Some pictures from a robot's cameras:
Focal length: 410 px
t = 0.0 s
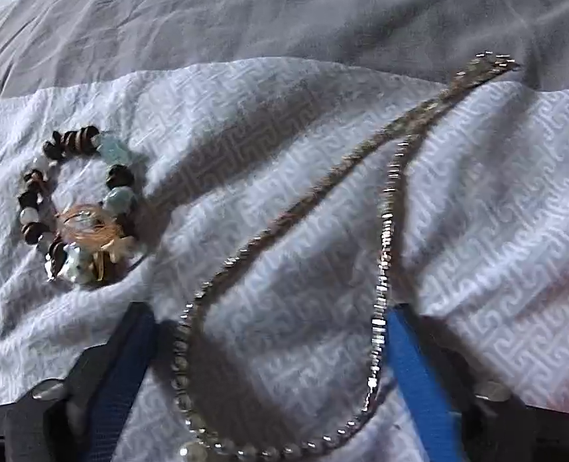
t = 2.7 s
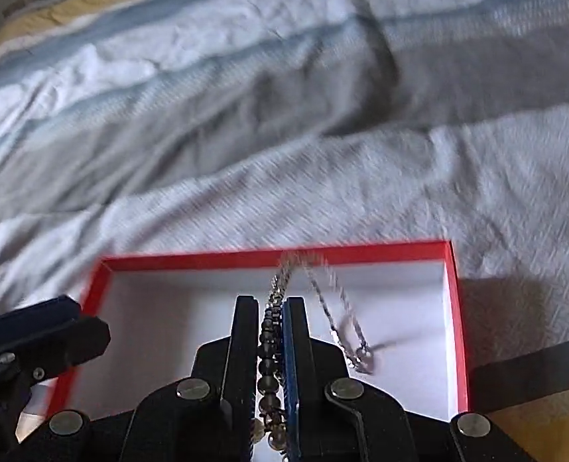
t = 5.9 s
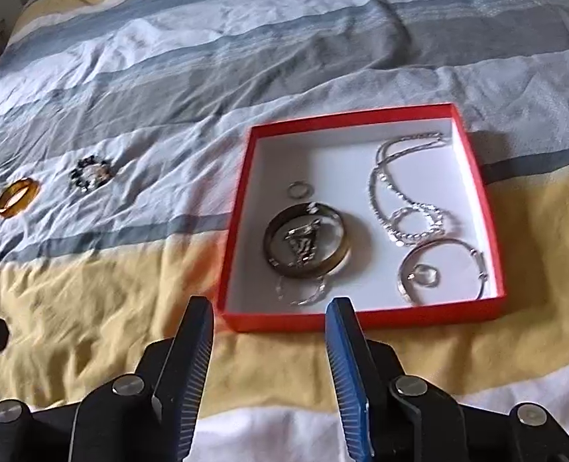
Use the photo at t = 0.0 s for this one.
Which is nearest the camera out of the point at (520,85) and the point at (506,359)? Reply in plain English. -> The point at (506,359) is nearer the lens.
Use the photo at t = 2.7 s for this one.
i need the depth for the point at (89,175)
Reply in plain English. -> About 38.9 cm from the camera.
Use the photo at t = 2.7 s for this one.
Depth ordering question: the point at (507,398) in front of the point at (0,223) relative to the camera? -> Yes.
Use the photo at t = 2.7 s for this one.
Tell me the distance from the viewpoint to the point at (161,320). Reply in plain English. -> Around 24.3 cm.
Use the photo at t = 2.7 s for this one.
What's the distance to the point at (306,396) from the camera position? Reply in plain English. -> Its depth is about 8.1 cm.
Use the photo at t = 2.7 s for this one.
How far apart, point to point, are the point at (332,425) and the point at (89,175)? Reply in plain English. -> That's roughly 39.1 cm.
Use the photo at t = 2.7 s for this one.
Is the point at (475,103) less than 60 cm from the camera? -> Yes.
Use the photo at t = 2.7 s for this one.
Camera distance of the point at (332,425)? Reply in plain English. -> The camera is 7.5 cm from the point at (332,425).
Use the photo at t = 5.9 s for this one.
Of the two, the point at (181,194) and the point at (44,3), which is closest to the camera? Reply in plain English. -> The point at (181,194), by the look of it.
